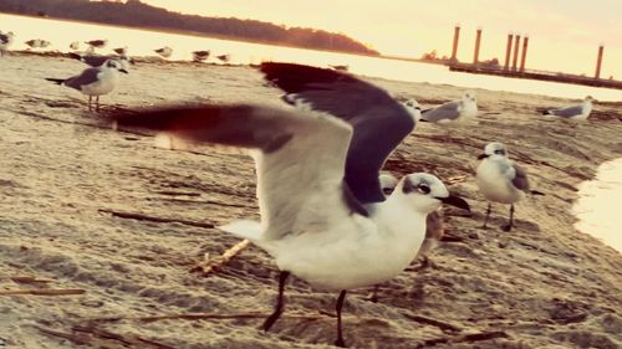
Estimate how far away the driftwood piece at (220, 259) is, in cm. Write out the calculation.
Edges: (192, 272), (246, 239)
Real size ~ 37.6 cm
Apparent size = sqrt((246 - 192)**2 + (272 - 239)**2) = 63 px
Focal length ~ 920 px
Depth = focal length * real size / apparent size = 920 * 37.6 / 63 = 549.1 cm
